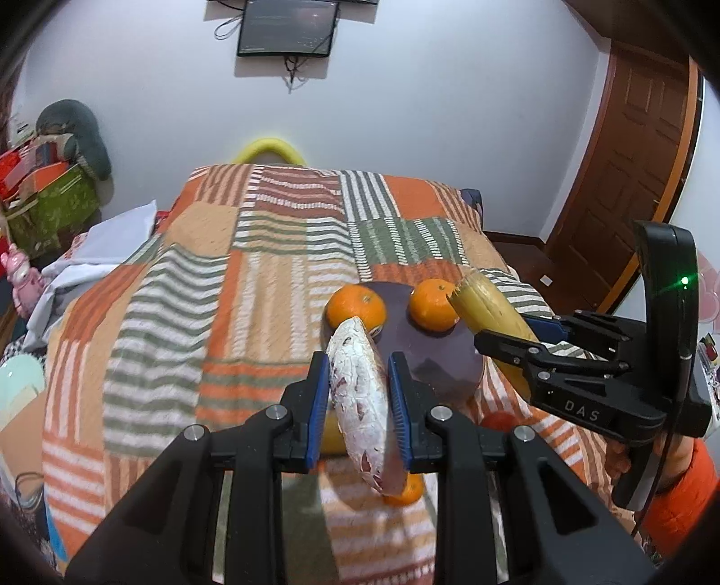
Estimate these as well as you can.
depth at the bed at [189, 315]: 27.7 centimetres
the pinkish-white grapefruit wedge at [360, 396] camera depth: 10.1 centimetres
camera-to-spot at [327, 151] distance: 121.6 centimetres
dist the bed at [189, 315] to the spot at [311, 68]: 118.8 centimetres
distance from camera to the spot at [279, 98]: 97.7 centimetres
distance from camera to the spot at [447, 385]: 27.4 centimetres
